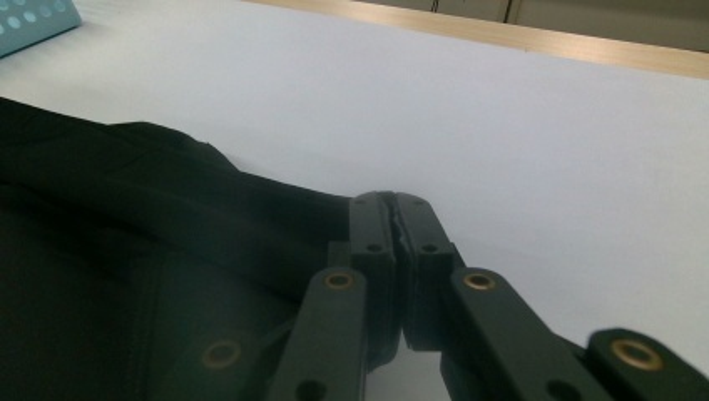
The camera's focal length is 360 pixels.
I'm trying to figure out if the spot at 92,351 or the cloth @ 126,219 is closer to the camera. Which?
spot at 92,351

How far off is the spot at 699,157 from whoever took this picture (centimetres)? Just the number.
20.8

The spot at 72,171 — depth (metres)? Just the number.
0.186

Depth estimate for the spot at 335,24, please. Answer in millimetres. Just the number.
359

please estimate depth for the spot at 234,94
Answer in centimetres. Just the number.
27.8

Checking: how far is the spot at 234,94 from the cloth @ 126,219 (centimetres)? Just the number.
14.0

